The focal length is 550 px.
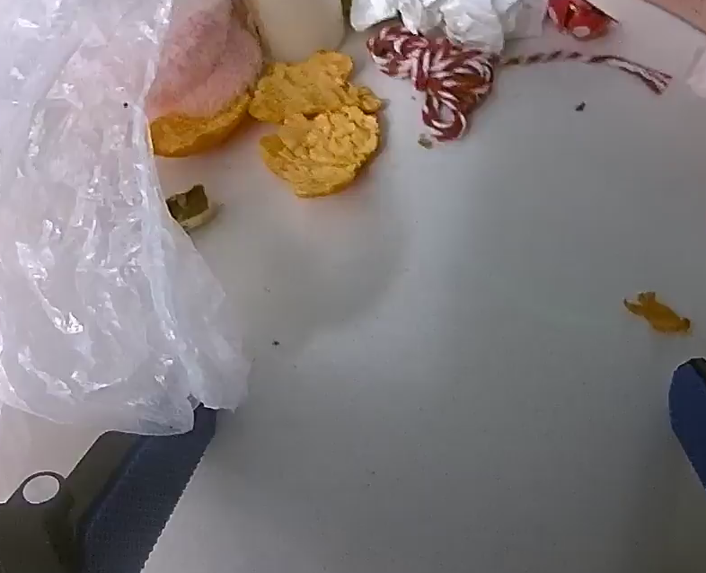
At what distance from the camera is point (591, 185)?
13.5cm

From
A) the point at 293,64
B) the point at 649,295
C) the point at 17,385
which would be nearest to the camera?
the point at 17,385

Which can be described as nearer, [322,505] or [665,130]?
[322,505]

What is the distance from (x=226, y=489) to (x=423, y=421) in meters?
0.04

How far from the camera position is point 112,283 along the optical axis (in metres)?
0.09

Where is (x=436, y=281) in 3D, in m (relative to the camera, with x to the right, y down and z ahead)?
(0.019, -0.001, 0.128)

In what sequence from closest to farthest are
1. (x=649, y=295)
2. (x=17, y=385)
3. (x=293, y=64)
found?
(x=17, y=385)
(x=649, y=295)
(x=293, y=64)

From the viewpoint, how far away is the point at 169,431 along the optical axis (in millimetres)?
96

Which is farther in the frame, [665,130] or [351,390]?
[665,130]

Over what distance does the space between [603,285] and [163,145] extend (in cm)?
12.7

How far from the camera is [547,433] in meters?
0.11

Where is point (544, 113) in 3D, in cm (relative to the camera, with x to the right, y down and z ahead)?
(5.5, -5.0, 14.8)

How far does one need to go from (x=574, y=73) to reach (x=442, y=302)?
0.09 metres

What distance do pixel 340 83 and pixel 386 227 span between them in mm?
53

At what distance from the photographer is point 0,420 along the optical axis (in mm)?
126

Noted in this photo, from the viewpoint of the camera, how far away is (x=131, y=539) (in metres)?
0.08

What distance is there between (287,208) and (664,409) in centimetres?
10.5

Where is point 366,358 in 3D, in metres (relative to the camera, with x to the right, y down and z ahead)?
(0.003, 0.016, 0.122)

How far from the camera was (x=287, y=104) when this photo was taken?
158mm

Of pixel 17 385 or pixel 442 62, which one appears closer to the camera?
pixel 17 385

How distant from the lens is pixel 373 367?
121 mm

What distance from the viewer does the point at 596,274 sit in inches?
4.83

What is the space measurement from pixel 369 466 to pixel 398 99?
10.5 cm
